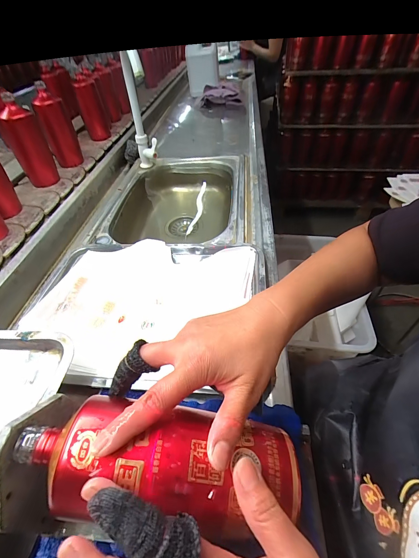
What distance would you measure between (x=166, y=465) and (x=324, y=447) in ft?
0.759

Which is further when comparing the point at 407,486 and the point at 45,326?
the point at 45,326

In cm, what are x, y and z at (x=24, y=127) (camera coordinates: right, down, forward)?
(-46.7, -38.3, 68.1)

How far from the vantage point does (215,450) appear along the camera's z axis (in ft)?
0.584

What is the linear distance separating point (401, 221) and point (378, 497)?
273 millimetres

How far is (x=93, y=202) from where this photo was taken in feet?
2.511

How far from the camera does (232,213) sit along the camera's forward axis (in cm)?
62.2

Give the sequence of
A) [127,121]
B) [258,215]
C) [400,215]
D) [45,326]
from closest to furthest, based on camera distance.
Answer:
1. [400,215]
2. [45,326]
3. [258,215]
4. [127,121]

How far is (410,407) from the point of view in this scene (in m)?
0.221

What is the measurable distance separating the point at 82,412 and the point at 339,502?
26.8cm

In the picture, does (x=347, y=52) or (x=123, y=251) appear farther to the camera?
(x=347, y=52)

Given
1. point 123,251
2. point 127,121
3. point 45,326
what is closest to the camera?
point 45,326

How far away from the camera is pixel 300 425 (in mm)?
270

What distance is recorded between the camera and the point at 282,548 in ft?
0.494

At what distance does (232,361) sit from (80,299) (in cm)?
34.2

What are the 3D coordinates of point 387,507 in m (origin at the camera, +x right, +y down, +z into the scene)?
(0.149, 0.193, 0.227)

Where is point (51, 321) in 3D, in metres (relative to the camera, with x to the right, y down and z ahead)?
(-0.248, 0.066, 0.425)

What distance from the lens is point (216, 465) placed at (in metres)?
0.174

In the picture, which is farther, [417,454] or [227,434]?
[417,454]

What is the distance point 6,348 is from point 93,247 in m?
0.266

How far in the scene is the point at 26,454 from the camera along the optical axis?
0.203 meters

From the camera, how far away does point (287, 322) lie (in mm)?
235

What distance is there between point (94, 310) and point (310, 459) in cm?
35.6
